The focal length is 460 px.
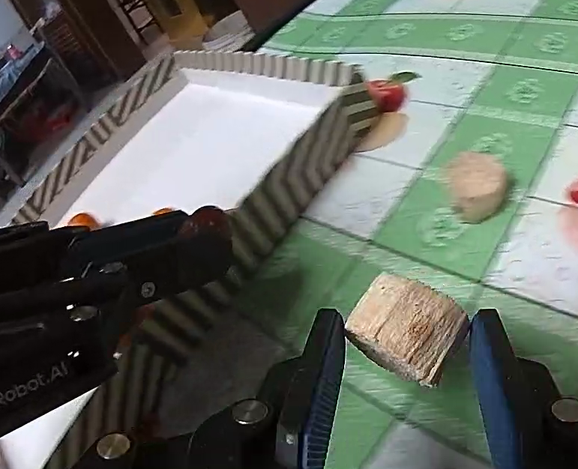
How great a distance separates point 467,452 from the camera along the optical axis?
0.132 meters

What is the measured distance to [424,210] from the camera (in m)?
0.205

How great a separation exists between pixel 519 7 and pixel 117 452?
34.9 centimetres

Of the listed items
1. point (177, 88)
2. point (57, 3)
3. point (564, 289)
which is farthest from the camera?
point (57, 3)

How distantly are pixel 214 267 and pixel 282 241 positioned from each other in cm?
7.2

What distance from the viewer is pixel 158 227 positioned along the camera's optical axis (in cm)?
18.0

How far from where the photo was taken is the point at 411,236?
0.200 metres

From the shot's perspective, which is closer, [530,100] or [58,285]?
[58,285]

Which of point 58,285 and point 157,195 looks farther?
point 157,195

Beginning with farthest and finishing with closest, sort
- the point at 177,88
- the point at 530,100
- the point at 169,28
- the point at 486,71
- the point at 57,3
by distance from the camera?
the point at 57,3 → the point at 169,28 → the point at 177,88 → the point at 486,71 → the point at 530,100

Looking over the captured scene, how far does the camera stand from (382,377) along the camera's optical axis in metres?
0.166

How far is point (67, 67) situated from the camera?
3.474 metres

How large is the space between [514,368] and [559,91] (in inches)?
7.39

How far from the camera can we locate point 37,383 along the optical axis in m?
0.095

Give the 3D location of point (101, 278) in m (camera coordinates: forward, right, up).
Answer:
(0.124, -0.054, -0.013)

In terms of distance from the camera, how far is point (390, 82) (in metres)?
0.284

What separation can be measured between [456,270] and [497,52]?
162mm

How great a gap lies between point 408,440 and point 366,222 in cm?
10.6

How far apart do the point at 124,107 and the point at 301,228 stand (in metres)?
0.231

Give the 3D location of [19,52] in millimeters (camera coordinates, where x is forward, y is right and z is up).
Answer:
(3466, -2563, 1544)

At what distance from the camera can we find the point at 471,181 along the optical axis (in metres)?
0.176

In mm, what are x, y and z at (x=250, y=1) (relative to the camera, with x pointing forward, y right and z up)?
(1586, -183, 861)

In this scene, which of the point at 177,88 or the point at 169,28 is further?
the point at 169,28
